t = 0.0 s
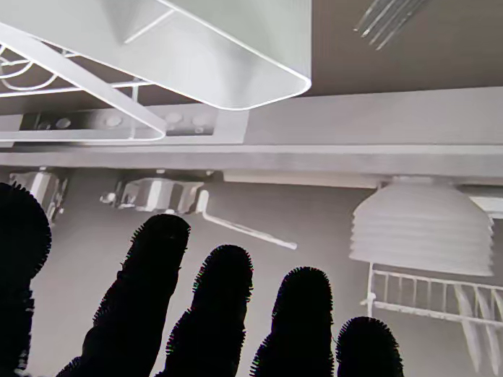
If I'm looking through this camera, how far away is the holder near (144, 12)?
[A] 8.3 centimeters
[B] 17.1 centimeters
[B] 17.1 centimeters

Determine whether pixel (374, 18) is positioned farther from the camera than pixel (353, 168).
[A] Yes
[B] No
[B] No

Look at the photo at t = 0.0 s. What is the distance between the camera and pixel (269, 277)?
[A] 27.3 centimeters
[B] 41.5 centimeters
[B] 41.5 centimeters

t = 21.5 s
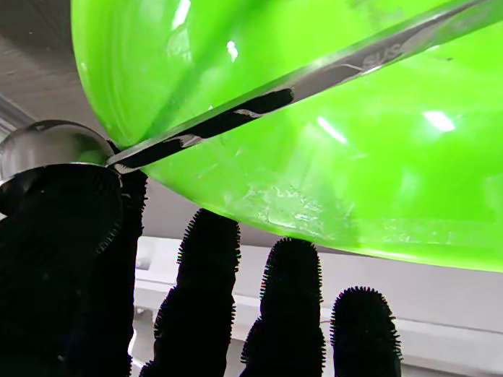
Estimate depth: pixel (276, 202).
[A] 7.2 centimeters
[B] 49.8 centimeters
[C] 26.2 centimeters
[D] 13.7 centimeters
[D] 13.7 centimeters

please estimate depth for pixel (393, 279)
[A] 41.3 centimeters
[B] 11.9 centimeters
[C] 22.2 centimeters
[A] 41.3 centimeters

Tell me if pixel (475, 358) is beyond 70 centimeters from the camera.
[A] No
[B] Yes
[A] No

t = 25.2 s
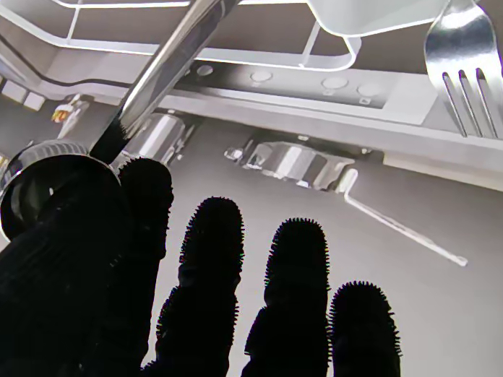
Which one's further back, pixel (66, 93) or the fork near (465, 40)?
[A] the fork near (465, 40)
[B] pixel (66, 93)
[B] pixel (66, 93)

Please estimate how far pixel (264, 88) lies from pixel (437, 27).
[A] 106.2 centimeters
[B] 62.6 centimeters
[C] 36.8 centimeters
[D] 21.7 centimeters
[C] 36.8 centimeters

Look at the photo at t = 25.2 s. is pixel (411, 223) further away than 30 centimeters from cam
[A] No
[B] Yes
[B] Yes

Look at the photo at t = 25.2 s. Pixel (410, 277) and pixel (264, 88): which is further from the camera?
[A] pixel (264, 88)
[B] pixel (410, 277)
[A] pixel (264, 88)

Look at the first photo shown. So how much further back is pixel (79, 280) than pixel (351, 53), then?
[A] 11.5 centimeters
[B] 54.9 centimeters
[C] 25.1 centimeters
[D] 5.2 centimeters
[A] 11.5 centimeters

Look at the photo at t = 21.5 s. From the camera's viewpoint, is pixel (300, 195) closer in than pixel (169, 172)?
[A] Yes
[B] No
[B] No

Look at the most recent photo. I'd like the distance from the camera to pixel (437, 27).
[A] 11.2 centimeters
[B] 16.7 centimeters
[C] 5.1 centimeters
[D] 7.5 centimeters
[B] 16.7 centimeters

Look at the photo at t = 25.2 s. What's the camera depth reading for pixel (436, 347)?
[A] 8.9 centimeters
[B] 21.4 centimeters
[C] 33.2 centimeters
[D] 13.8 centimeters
[C] 33.2 centimeters

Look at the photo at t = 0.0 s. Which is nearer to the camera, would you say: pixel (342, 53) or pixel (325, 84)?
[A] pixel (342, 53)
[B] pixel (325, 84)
[A] pixel (342, 53)

